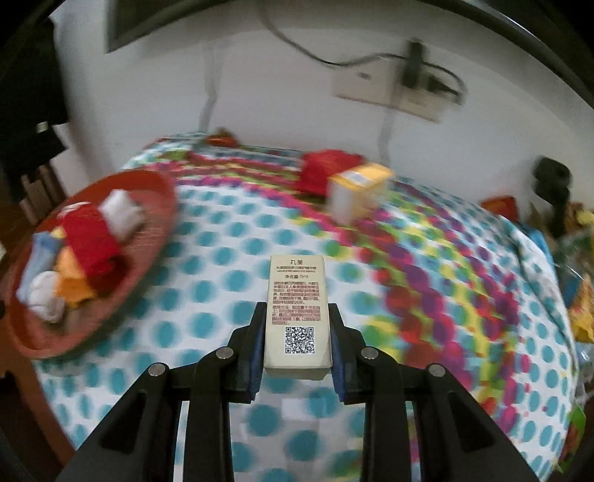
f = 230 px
Query: whether the surface at 247,432 is farther from the viewer than the surface at 453,268
Result: No.
Query: So how much further back is the surface at 153,217 than the surface at 263,366, then? Answer in centimeters. Leave out the unit.
Result: 17.1
Query: what is distance of the surface at 186,342 to the camera
Answer in centimeters. Leave out the unit.
Result: 15.8
Query: So how far away from us is the surface at 111,304 in this picture? Answer in centimeters. Leave out the unit.
Result: 13.2
